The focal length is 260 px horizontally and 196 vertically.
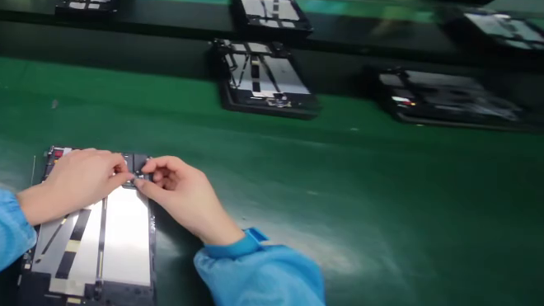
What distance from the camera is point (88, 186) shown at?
260 millimetres

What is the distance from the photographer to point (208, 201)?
355 millimetres

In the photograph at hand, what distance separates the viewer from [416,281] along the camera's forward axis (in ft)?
1.77

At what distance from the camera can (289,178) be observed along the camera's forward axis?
52.5 cm

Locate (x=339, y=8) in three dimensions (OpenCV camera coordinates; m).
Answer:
(0.304, -0.809, 1.458)

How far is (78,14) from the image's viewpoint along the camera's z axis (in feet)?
1.65

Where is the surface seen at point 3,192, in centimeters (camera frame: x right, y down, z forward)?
(-24.3, 7.7, 21.0)

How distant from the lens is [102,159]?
0.28 metres

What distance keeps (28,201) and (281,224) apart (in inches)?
13.52

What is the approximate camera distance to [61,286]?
262mm

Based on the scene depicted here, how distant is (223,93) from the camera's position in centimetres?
54.7

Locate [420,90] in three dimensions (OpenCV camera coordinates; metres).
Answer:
(0.252, -0.167, 0.782)

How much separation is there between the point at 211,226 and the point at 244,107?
0.967 feet

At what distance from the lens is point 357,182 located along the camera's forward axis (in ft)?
1.93
